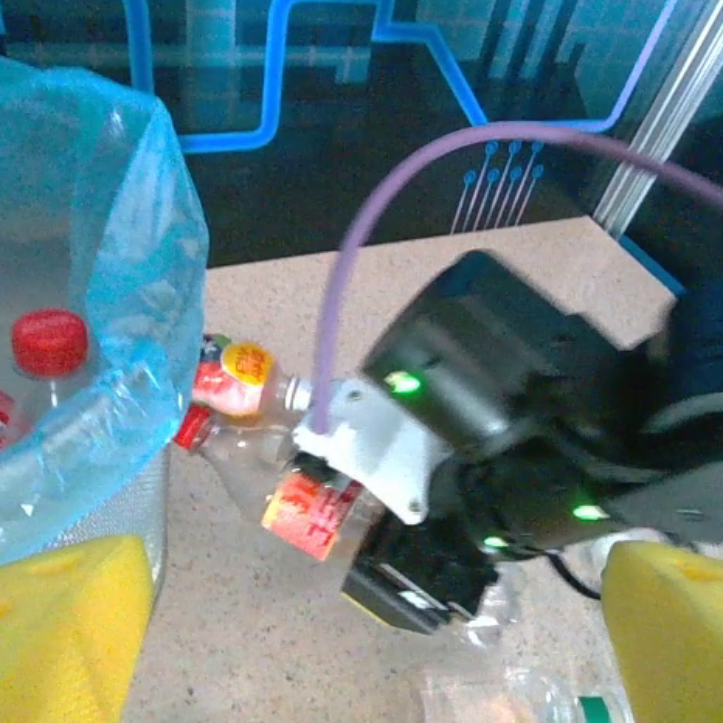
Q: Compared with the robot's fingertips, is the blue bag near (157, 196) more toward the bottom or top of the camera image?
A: top
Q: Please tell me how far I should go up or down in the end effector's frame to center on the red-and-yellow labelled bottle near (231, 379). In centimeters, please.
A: down 17.4 centimeters
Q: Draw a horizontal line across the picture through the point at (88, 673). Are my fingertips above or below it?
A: above
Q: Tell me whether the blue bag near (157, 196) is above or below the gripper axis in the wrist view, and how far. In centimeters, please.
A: up 1.6 centimeters
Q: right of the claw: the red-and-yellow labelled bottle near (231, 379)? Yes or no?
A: no
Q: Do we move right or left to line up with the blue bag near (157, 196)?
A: left
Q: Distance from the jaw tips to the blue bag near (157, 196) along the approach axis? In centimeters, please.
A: 18.4 centimeters
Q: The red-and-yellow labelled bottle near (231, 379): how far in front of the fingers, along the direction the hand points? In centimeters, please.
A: 36.1 centimeters
